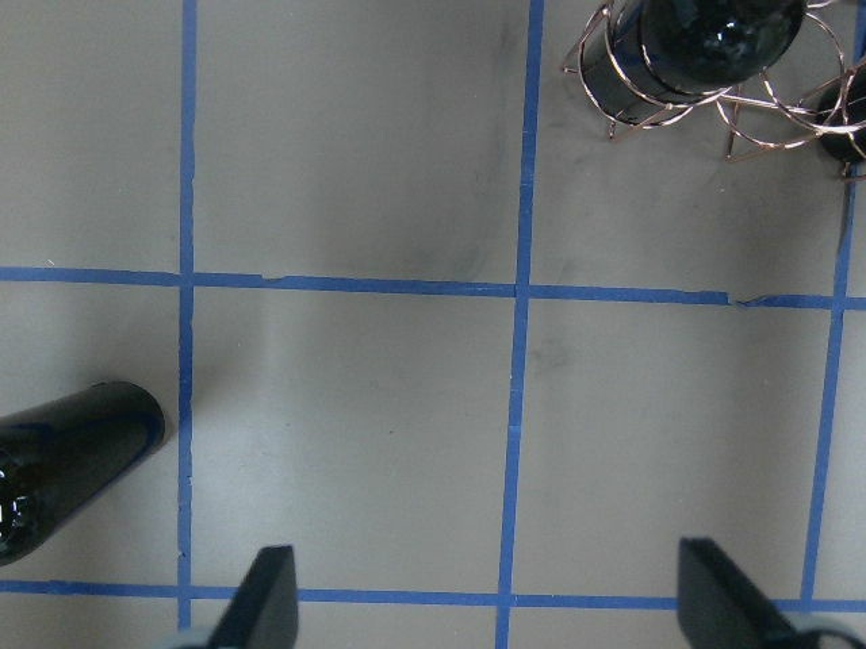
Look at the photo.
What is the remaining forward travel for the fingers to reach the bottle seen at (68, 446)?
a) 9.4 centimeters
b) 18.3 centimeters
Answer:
b
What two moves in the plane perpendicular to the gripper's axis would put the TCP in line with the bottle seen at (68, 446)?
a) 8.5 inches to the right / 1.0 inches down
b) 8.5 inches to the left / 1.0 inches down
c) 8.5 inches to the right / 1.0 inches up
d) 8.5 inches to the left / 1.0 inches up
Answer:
b
